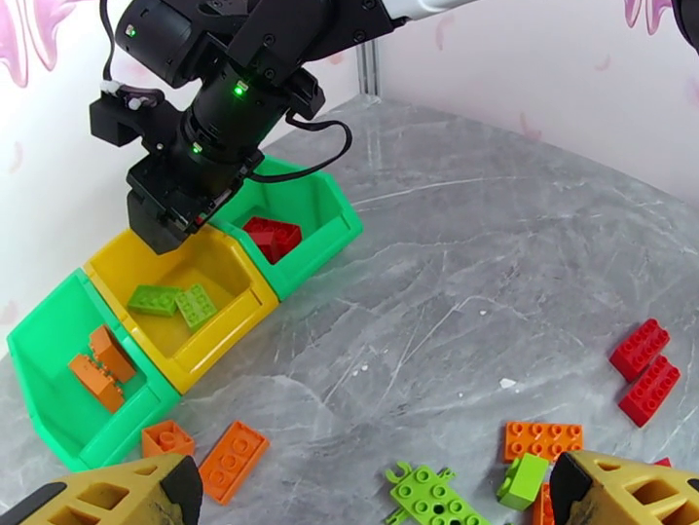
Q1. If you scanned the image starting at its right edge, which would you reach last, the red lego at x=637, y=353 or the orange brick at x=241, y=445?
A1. the orange brick

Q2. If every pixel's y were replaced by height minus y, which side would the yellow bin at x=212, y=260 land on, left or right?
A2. left

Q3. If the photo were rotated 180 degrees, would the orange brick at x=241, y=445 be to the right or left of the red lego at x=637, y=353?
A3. right

